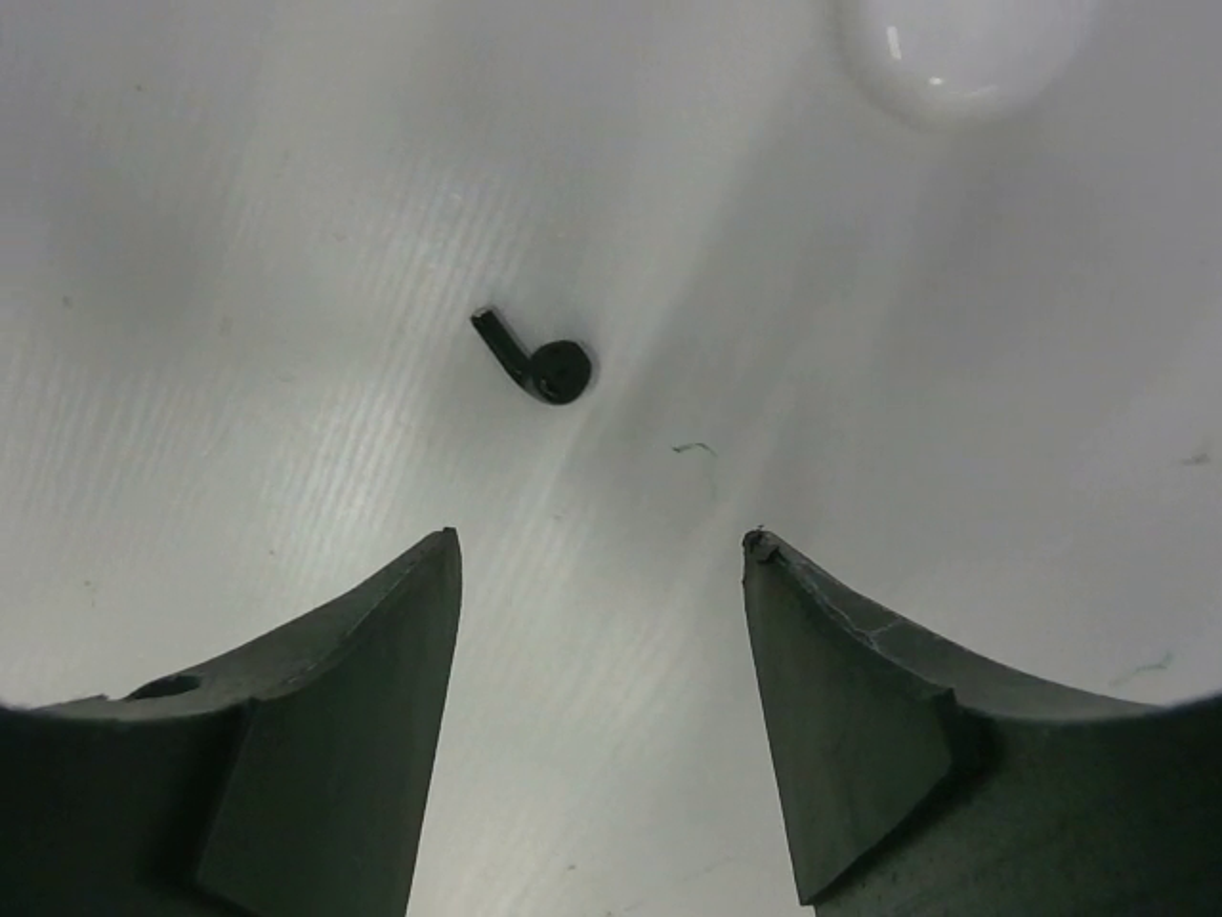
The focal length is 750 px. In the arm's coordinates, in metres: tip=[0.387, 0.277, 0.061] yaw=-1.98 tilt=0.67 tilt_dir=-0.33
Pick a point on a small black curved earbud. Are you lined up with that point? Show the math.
Small black curved earbud: pixel (554, 373)
Going straight down, the gripper lands at: (614, 486)
Error right in the picture ≈ -0.014 m
Error up in the picture ≈ 0.030 m
Picture right, in the arm's axes = (cos(yaw), sin(yaw)) = (cos(-1.98), sin(-1.98)) = (-0.398, -0.917)
Picture up, in the arm's axes = (-sin(yaw), cos(yaw)) = (0.917, -0.398)
Move = error right · picture right + error up · picture up = -0.014 · (-0.398, -0.917) + 0.030 · (0.917, -0.398) = (0.033, 0.001) m
New position = tip + move = (0.387, 0.277) + (0.033, 0.001) = (0.420, 0.278) m
Length of the move = √(0.033² + 0.001²) = 0.033 m
Lined up (within 0.02 m)? 0.033 ≥ 0.02, so no
